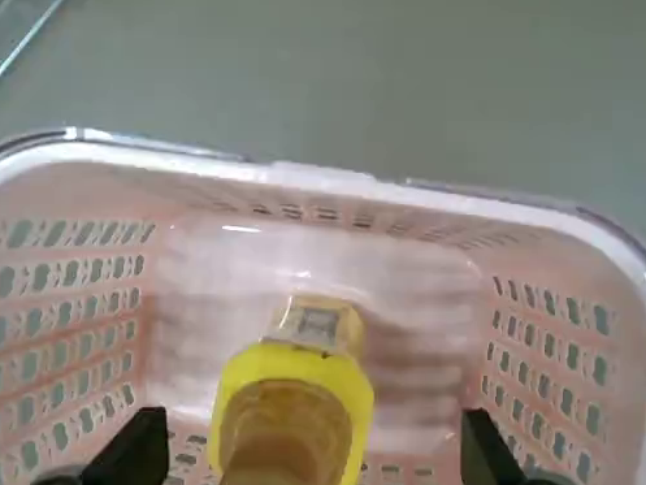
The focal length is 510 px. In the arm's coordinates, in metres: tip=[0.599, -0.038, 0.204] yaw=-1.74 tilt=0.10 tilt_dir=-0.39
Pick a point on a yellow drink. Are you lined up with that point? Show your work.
Yellow drink: at (291, 421)
Where the gripper would land: (320, 396)
Gap right in the image: about -0.008 m
Gap up in the image: about -0.004 m
Image right, in the arm's axes = (cos(yaw), sin(yaw)) = (cos(-1.74), sin(-1.74)) = (-0.168, -0.986)
Image up, in the arm's axes = (-sin(yaw), cos(yaw)) = (0.986, -0.168)
Move = gap right * image right + gap up * image up = -0.008 * (-0.168, -0.986) + (-0.004) * (0.986, -0.168) = (-0.003, 0.009) m
Goal = tip + move = (0.599, -0.038) + (-0.003, 0.009) = (0.596, -0.029) m
Distance to move = sqrt((-0.003)^2 + 0.009^2) = 0.009 m
Lined up (within 0.02 m)? 0.009 < 0.02, so yes
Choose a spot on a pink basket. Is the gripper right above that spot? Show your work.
Pink basket: at (576, 325)
Where the gripper would land: (320, 396)
Gap right in the image: about 0.118 m
Gap up in the image: about 0.014 m
Image right, in the arm's axes = (cos(yaw), sin(yaw)) = (cos(-1.74), sin(-1.74)) = (-0.168, -0.986)
Image up, in the arm's axes = (-sin(yaw), cos(yaw)) = (0.986, -0.168)
Move = gap right * image right + gap up * image up = 0.118 * (-0.168, -0.986) + 0.014 * (0.986, -0.168) = (-0.006, -0.119) m
Goal = tip + move = (0.599, -0.038) + (-0.006, -0.119) = (0.593, -0.157) m
Distance to move = sqrt((-0.006)^2 + (-0.119)^2) = 0.119 m
Lined up (within 0.02 m)? 0.119 >= 0.02, so no
